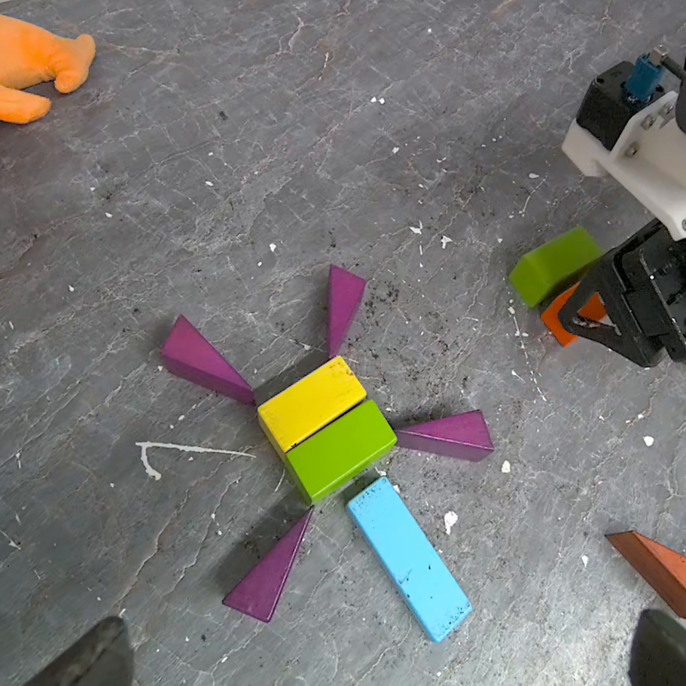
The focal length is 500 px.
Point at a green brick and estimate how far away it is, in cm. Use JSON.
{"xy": [356, 441], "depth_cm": 29.2}
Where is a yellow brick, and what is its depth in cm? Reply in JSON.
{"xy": [326, 394], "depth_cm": 29.9}
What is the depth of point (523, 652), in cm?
29.3
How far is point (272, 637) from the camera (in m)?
0.274
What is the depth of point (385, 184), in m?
0.402
